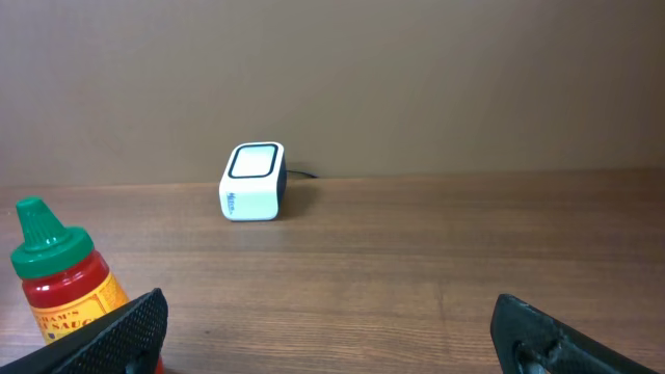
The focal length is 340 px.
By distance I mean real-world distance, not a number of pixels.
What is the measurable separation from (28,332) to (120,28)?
0.470 m

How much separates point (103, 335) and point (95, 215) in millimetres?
626

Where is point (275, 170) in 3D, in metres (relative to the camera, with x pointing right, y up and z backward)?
(-0.082, 0.023, -0.514)

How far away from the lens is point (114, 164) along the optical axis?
68.0 centimetres

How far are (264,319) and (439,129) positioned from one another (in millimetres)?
420

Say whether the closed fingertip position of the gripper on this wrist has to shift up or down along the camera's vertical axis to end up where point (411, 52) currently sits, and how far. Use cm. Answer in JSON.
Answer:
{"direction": "up", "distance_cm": 24.5}

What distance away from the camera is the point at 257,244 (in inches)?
18.03

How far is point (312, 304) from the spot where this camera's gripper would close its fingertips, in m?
0.271

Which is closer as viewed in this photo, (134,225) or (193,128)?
(134,225)

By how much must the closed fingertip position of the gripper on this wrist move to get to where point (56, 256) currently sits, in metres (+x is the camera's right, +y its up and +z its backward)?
(-0.159, -0.006, -0.100)

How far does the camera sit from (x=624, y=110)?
53.2 centimetres

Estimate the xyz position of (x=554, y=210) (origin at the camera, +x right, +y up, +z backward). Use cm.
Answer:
(31.9, -3.5, -47.4)

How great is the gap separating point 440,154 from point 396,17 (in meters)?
0.238

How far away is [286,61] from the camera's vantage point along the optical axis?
55.6cm

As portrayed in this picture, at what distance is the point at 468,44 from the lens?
51.6 cm

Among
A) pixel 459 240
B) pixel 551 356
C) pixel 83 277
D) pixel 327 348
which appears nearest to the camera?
pixel 551 356

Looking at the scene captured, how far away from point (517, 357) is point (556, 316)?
0.961ft

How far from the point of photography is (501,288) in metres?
0.349

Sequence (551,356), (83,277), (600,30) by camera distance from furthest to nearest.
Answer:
1. (600,30)
2. (83,277)
3. (551,356)

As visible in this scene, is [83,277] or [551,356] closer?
[551,356]

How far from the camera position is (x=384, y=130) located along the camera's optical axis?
0.589 meters

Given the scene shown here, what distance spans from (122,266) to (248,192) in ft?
0.620

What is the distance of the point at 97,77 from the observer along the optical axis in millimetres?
602

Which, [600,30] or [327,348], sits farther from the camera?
[600,30]

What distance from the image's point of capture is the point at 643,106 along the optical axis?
52.7 centimetres

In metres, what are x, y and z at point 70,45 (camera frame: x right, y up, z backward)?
(-0.452, 0.245, -0.581)

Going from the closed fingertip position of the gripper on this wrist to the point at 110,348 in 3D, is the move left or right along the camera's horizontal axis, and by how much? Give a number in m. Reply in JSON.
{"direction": "left", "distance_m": 0.047}
